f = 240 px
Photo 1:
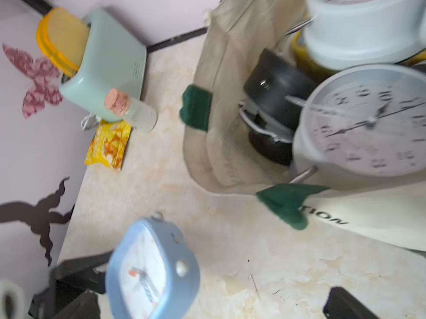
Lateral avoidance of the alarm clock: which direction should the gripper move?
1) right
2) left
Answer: 2
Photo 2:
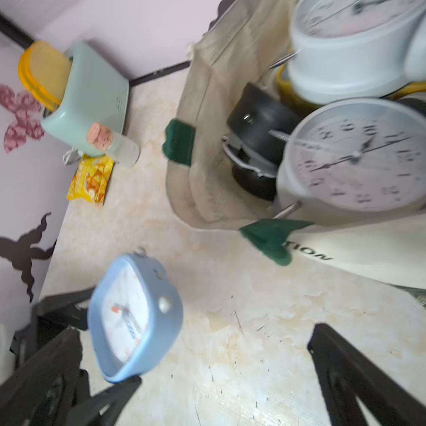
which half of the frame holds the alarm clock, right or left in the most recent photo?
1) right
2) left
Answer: 1
